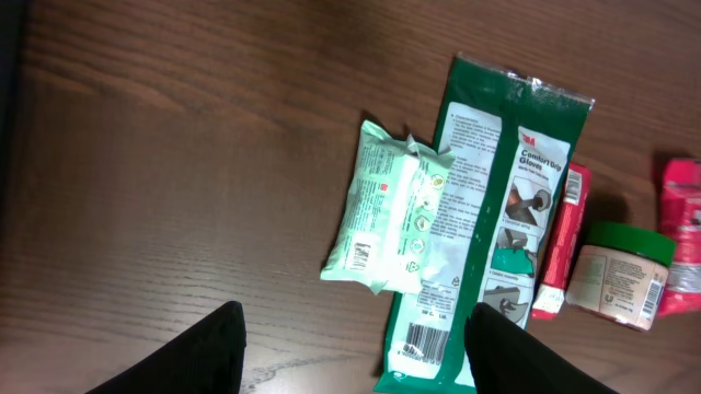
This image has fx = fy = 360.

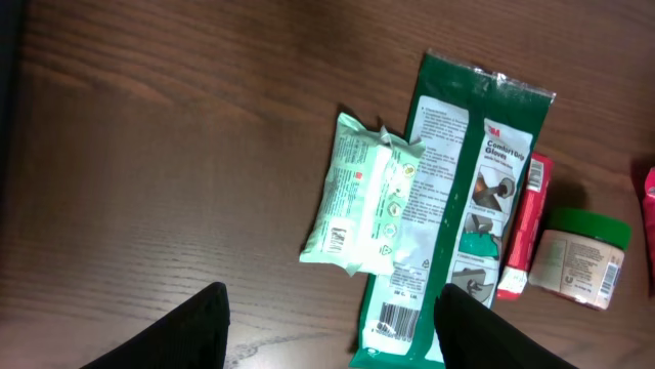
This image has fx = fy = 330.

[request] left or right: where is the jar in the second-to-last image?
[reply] right
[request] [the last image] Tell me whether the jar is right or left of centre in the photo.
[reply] right
